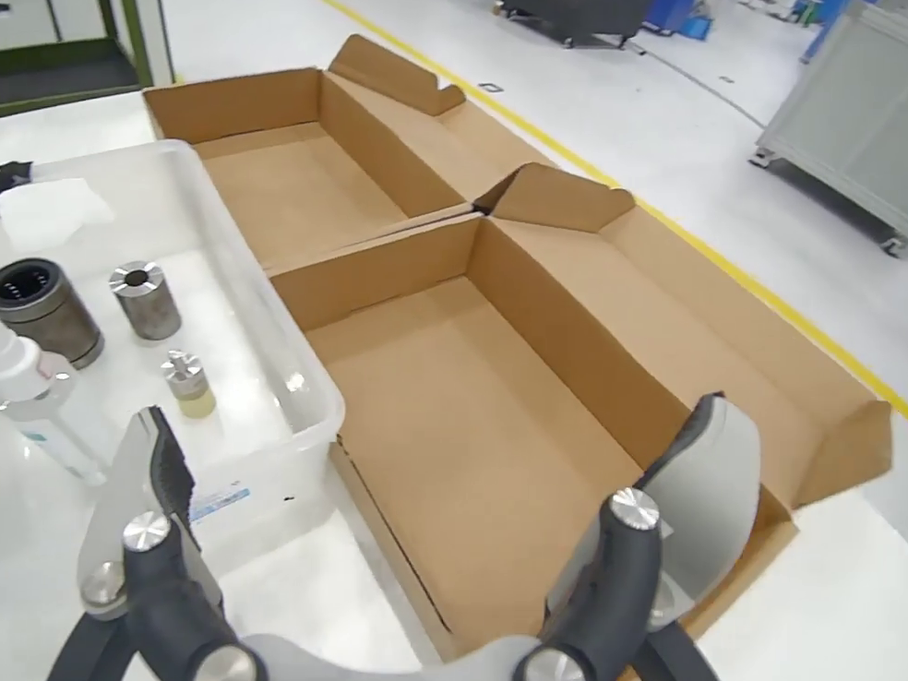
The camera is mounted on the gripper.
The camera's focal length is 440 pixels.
[request] the white bottle at pixel <29, 391> or the dark bearing at pixel <43, 305> nearer to camera
Options: the white bottle | the dark bearing
[reply] the white bottle
[request] Longest visible extent of the steel cylinder at pixel <143, 299>?
Options: 0.11 m | 0.06 m | 0.19 m
[reply] 0.06 m
[request] Before the grasp: does the steel cylinder at pixel <143, 299> fit within a 0.02 m grip aperture?
Options: No | Yes
[reply] No
[request] Camera-to-steel cylinder at pixel <143, 299> range?
Options: 0.15 m | 0.33 m | 0.70 m
[reply] 0.33 m
